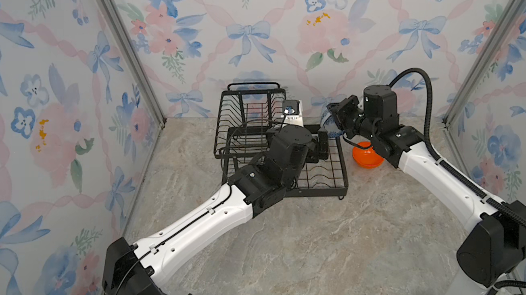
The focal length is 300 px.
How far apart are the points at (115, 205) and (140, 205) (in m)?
0.07
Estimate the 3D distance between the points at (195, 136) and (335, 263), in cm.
69.5
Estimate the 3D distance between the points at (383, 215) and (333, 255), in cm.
21.5
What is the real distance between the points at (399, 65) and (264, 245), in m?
0.76
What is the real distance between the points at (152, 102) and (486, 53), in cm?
119.1
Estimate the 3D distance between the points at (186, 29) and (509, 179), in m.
1.12
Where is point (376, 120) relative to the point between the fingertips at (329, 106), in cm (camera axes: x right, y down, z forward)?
7.0, 5.8, -20.2
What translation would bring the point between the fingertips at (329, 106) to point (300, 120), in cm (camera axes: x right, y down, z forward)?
-8.7, 6.0, -20.1
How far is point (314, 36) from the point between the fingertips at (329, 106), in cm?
30.3
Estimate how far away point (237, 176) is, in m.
0.53
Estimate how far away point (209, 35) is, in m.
0.98
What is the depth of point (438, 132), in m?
1.19
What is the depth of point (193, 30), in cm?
97.1
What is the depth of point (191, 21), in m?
0.95
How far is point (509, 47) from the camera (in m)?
0.93
